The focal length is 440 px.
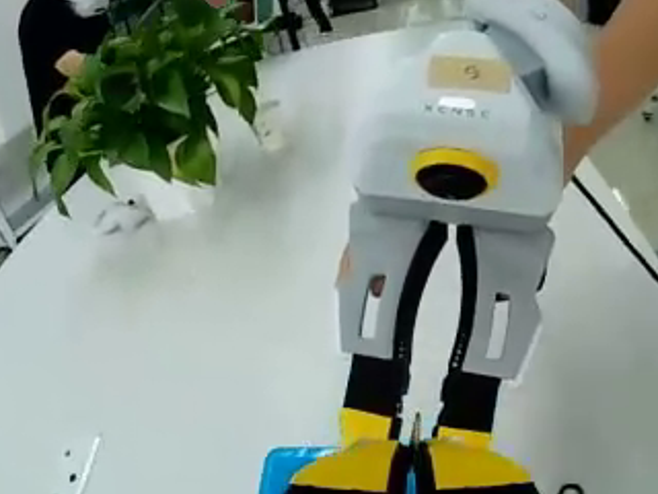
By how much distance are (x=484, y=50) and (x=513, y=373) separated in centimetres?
11.9

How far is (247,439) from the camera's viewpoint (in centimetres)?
32.9

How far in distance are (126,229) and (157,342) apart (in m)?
0.336

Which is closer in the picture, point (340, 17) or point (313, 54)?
point (313, 54)

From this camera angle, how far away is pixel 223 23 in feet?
1.810

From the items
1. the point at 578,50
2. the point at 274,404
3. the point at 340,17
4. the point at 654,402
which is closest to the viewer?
the point at 578,50

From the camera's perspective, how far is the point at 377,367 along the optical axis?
0.164m

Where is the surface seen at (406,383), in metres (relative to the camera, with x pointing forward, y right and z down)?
(0.168, 0.030, 0.056)

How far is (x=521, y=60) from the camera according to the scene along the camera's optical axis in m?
0.126

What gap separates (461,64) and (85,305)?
0.608 metres

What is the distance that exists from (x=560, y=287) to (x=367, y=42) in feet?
4.517

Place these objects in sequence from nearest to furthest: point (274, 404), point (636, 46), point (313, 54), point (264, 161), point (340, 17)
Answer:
point (636, 46), point (274, 404), point (264, 161), point (313, 54), point (340, 17)

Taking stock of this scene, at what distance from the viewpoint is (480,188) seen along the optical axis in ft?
0.442

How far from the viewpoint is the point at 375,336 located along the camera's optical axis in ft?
0.551

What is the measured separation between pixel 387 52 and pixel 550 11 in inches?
48.97

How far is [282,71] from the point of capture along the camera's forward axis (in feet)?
4.535

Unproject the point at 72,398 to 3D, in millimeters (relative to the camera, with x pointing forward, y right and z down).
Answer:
(415, -303, 170)

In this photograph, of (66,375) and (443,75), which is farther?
(66,375)

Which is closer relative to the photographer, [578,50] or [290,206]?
[578,50]

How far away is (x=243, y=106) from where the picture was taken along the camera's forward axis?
0.623m

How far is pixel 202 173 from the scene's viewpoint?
0.574 meters

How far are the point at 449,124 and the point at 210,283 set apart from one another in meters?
0.440

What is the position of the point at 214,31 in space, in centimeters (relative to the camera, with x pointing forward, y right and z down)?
(54.5, -17.2, -29.9)
